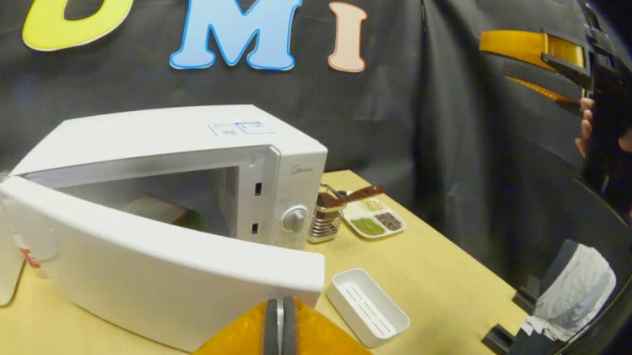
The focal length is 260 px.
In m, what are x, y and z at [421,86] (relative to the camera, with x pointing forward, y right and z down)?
(1.032, 0.484, -0.460)

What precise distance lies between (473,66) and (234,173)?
97.5 centimetres

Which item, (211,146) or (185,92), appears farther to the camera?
(185,92)

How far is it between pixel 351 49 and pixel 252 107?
0.508 metres

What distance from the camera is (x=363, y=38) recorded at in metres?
0.808

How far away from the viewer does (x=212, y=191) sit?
19.75 inches

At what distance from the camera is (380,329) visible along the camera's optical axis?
1.204ft

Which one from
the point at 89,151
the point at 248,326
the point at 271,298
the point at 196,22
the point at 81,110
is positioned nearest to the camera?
the point at 248,326

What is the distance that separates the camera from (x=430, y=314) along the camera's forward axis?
0.411 m

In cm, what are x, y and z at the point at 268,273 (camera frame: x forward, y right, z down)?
(13.9, -2.6, 6.3)

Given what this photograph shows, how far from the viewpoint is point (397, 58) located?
93.2 centimetres

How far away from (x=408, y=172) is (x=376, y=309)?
2.669ft

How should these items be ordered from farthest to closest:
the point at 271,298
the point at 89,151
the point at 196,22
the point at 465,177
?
the point at 465,177 → the point at 196,22 → the point at 89,151 → the point at 271,298

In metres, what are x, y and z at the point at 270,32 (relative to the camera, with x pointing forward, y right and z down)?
(0.622, -0.112, -0.472)

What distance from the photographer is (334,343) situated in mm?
89

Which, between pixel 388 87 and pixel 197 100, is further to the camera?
pixel 388 87

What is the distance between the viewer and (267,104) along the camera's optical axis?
72.6cm

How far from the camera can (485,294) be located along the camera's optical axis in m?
0.463

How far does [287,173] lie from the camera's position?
351 mm

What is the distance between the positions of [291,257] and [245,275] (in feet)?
0.106

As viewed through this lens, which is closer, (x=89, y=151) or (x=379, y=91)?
(x=89, y=151)

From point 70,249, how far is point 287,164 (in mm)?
278

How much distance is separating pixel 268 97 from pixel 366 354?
743 mm
